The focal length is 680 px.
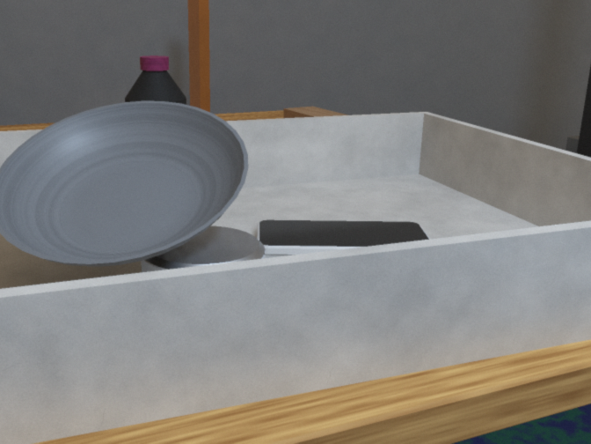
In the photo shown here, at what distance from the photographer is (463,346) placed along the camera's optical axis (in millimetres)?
393

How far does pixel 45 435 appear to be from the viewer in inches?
12.27

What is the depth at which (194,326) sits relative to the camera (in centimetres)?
32.4

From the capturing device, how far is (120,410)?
1.058ft

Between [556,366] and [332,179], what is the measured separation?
1.354ft

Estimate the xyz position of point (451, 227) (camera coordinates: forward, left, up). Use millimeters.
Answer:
(624, -142, -5)

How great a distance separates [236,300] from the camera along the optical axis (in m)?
0.328

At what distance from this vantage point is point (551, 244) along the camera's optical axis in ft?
1.294

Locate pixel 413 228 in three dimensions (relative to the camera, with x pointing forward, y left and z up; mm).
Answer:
(593, -102, -6)

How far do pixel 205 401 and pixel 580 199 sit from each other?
1.287ft

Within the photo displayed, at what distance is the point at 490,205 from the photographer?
2.282 ft

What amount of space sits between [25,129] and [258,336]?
83.8cm

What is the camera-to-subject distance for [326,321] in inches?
13.86

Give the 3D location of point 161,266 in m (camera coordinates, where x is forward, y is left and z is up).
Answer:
(0.431, 0.086, -0.028)

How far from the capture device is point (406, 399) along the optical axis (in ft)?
1.176
